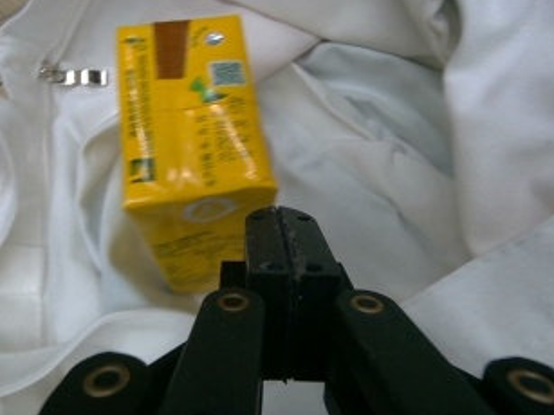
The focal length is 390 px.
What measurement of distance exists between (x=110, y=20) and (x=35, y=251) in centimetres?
13.6

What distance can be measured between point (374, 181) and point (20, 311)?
181 mm

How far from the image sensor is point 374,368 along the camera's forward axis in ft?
0.19

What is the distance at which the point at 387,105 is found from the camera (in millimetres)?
227

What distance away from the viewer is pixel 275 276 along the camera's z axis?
0.250ft

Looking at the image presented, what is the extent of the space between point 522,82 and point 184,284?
0.480 ft

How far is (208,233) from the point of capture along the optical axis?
10.3 centimetres

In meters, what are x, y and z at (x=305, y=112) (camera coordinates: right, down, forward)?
(0.016, -0.054, 0.228)

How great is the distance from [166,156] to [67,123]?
122 millimetres

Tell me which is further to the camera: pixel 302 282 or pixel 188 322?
pixel 188 322

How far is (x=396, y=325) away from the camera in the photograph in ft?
0.22

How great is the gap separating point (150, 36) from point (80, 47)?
0.413 ft

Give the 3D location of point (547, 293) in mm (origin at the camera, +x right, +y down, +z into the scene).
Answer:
(65, 21, 100)

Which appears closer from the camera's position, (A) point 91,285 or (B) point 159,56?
(B) point 159,56

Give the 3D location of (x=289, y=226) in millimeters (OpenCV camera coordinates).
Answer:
(3, 5, 95)

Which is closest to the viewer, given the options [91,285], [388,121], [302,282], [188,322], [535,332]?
[302,282]

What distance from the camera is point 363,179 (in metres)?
0.21

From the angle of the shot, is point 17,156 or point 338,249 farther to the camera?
point 338,249

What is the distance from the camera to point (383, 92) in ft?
0.74

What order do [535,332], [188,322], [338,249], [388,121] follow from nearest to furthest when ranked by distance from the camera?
[535,332] → [188,322] → [338,249] → [388,121]

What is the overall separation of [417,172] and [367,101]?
0.05 metres

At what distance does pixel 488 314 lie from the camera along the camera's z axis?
0.10 metres

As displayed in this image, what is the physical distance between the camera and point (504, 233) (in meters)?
0.15
